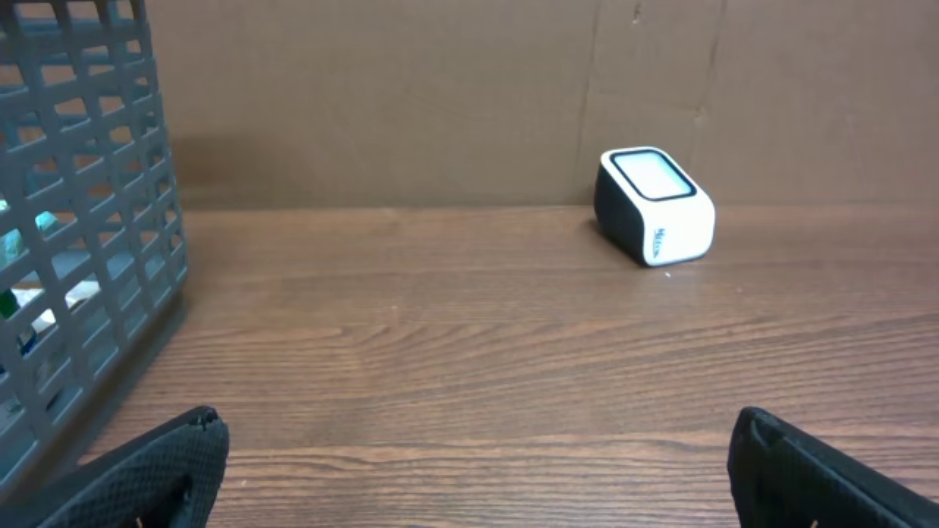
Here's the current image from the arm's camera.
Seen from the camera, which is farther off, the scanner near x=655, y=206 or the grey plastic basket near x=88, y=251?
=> the scanner
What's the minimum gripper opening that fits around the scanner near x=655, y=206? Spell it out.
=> five inches
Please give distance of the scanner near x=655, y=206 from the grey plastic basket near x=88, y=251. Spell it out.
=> eighteen inches
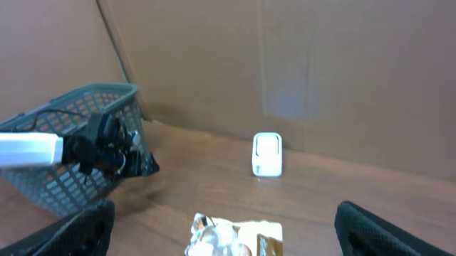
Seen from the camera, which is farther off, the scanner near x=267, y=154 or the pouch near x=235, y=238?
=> the scanner
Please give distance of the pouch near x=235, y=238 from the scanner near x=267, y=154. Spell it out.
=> eleven inches
